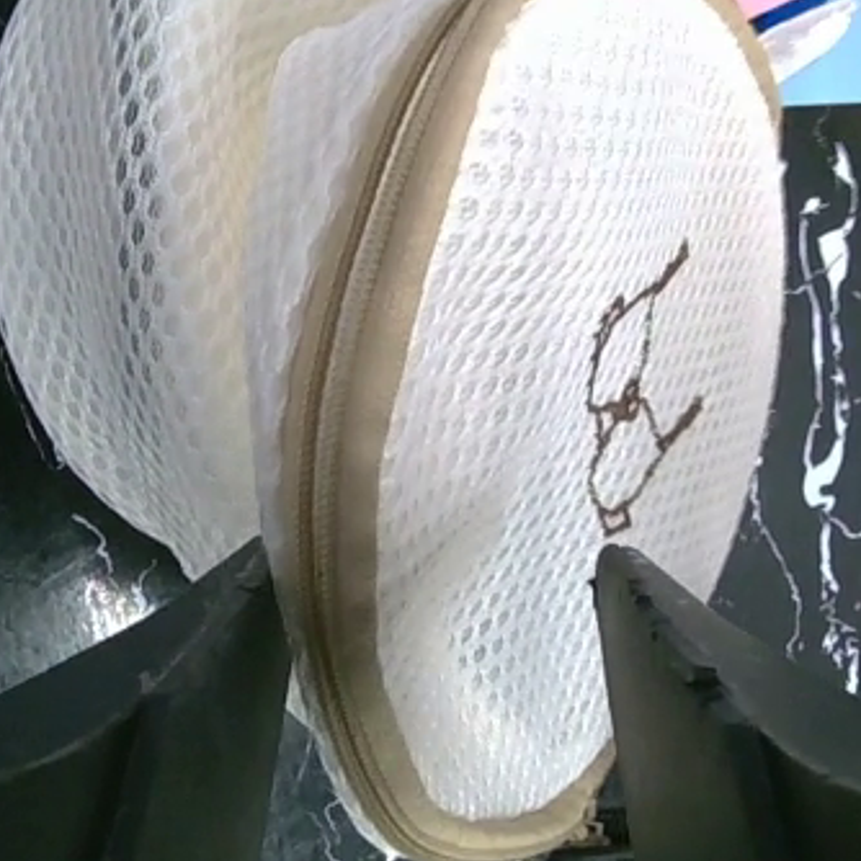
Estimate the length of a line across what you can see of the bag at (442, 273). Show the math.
Physical size ≈ 14.8 cm
Endpoints: (135, 521), (747, 29)
Apparent size = √((747 − 135)² + (521 − 29)²) = 785 px
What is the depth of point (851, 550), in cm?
35.6
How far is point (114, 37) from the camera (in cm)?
14.7
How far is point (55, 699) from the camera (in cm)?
8.4
